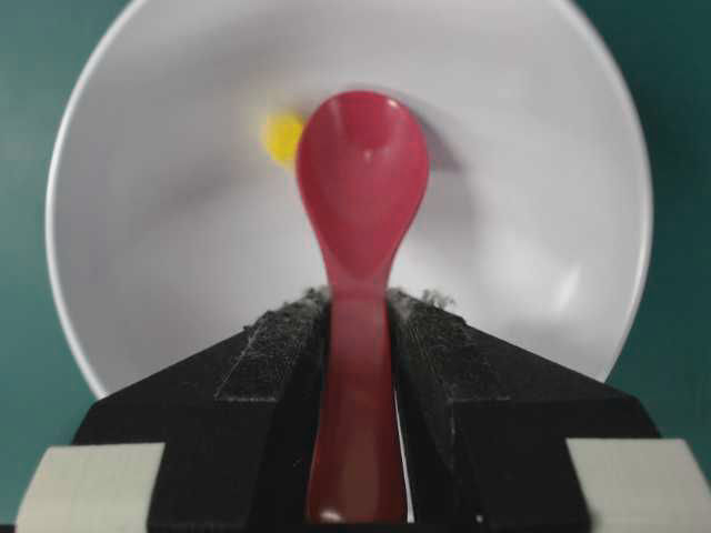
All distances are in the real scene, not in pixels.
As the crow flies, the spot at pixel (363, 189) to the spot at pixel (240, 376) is 98 millimeters.
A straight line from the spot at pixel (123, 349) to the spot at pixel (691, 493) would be 163 millimeters long.
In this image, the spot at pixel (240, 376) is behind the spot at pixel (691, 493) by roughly 28 millimeters.
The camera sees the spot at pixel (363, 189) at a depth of 188 millimeters.
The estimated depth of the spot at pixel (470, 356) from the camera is 105 millimeters.
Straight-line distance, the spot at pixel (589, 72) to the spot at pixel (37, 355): 209 millimeters.
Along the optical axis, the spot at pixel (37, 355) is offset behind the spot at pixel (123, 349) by 62 millimeters.
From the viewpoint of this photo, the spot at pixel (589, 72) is 185 millimeters away.
